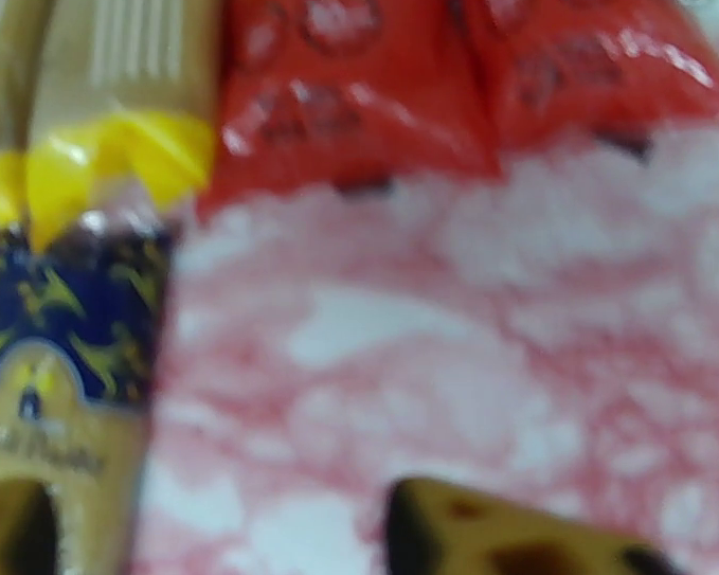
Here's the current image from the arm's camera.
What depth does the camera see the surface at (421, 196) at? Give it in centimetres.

27 centimeters

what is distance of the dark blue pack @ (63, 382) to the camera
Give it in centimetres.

25 centimeters

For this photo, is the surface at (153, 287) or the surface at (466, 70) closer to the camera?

the surface at (466, 70)

